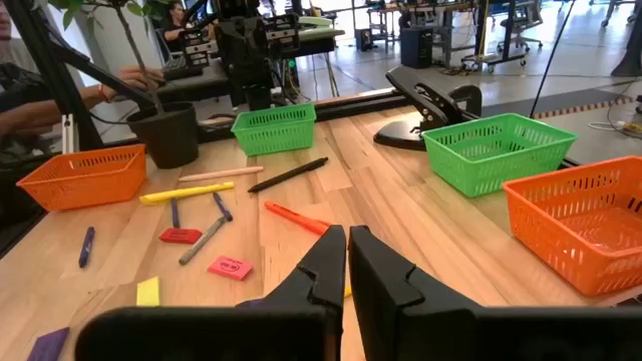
> What's the left-right separation from the fingertips to the pink eraser (centimeters)?
left: 9.6
> Up-down offset from the TCP line to the pink eraser, per the wrist camera (centimeters)?
down: 14.5
> If the hand keeps moving straight where it points, how far until the fingertips are level with the pink eraser (centimeters)? Digits only.
18.5
